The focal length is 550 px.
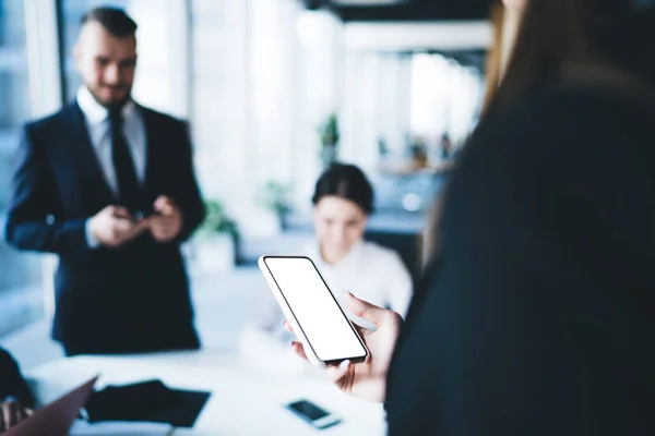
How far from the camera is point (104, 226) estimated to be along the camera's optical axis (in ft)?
5.43

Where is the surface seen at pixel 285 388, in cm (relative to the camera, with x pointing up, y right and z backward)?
(-46, -11, -148)

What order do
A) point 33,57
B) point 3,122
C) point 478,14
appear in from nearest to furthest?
point 33,57 < point 3,122 < point 478,14

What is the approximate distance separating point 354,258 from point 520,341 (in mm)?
1792

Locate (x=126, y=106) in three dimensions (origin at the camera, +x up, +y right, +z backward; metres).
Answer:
(0.42, -0.76, -2.07)

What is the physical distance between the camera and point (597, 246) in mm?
391

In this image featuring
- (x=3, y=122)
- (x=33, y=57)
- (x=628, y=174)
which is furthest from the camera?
(x=3, y=122)

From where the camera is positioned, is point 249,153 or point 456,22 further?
point 456,22

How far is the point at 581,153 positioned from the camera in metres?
0.39

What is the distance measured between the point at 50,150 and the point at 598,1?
1874mm

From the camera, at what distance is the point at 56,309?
1.86m

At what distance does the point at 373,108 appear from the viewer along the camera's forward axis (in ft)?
44.8

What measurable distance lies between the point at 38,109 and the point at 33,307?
144cm

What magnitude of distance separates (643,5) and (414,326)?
12.5 inches

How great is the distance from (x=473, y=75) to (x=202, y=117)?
17590 millimetres

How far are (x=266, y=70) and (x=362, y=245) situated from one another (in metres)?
5.52

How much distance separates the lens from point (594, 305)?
0.40 metres

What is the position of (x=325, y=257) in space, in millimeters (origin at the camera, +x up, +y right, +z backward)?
(-165, -7, -2273)

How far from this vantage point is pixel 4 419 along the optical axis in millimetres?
1195

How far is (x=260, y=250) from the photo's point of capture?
20.7ft

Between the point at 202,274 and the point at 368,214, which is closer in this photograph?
the point at 368,214

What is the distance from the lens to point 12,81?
4.27m

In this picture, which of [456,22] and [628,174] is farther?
[456,22]
